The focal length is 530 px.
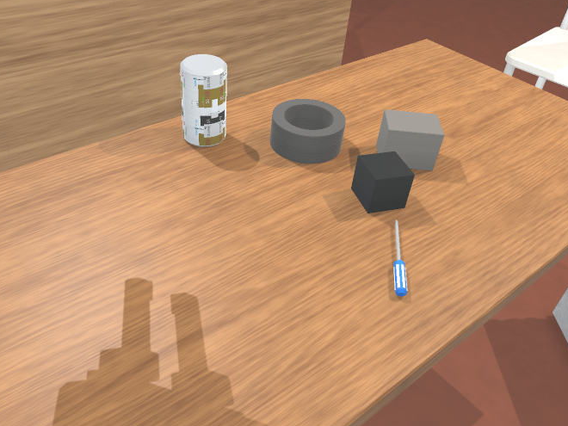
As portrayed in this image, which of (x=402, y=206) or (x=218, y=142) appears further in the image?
(x=218, y=142)

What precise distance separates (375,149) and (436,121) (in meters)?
0.100

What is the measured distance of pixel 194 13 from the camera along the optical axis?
42.25 inches

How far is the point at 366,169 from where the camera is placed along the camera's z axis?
0.704 metres

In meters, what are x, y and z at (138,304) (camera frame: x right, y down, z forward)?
(-0.155, 0.097, 0.566)

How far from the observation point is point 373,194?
698 mm

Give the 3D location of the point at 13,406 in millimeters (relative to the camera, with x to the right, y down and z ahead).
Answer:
(-239, 171, 466)

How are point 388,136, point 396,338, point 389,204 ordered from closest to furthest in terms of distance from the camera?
point 396,338, point 389,204, point 388,136

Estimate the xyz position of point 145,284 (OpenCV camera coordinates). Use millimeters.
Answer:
(-154, 79, 587)

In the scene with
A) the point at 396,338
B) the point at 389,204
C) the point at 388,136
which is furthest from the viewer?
the point at 388,136

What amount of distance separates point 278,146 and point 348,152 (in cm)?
11.1

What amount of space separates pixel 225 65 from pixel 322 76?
31.9cm

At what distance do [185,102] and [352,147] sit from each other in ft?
0.873

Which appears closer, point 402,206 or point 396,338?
point 396,338

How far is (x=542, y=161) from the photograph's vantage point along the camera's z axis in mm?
856

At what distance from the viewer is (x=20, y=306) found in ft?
1.800

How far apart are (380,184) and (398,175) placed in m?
0.027

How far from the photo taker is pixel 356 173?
73.2cm

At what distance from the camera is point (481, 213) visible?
0.740 metres

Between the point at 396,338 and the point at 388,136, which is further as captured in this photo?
the point at 388,136

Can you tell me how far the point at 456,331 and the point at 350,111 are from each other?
0.469m

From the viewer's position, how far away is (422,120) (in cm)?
79.2

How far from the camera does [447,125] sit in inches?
36.21
